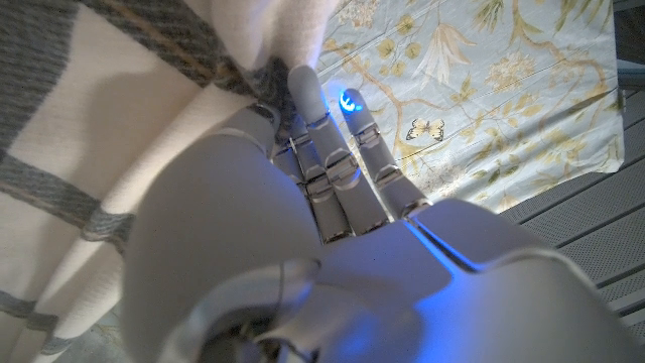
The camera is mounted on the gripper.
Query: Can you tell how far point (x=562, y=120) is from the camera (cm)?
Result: roughly 49.7 cm
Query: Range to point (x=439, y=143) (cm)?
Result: roughly 51.6 cm
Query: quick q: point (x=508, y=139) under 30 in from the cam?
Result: yes
